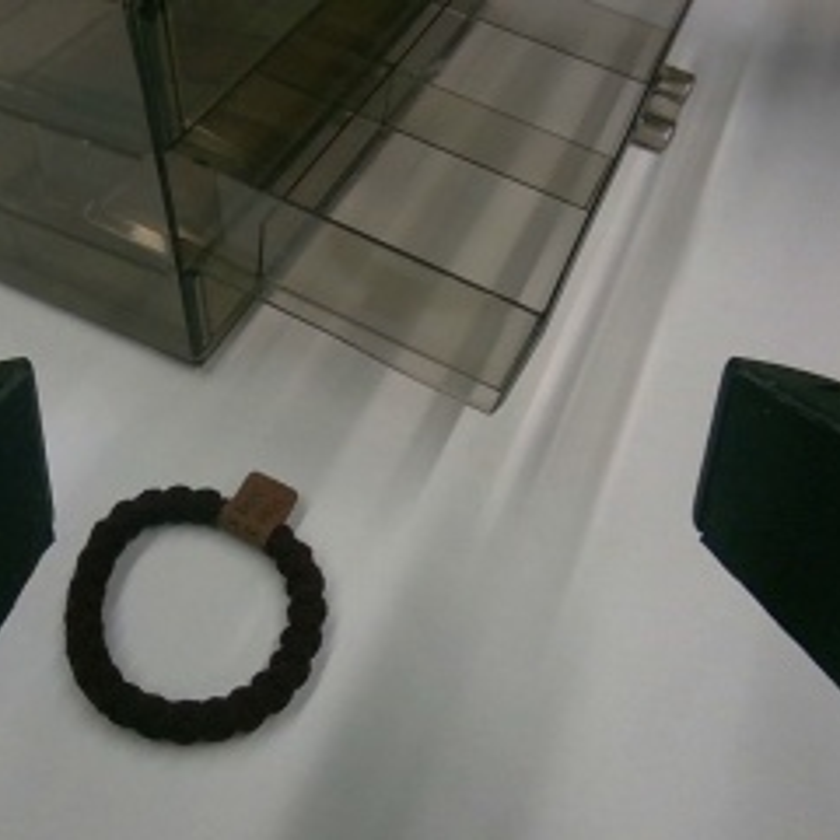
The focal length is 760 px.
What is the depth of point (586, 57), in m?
0.319
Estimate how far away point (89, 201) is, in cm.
18.2
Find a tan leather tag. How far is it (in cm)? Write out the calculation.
Position in the image: (260, 509)
Edge pixels: (238, 535), (278, 482)
Size in the image = sqrt((278 - 238)^2 + (535 - 482)^2) = 66 px
Actual size: about 1.7 cm
Distance = focal length * actual size / size in the image = 760 * 1.7 / 66 = 19.6 cm
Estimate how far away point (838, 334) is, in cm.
23.1
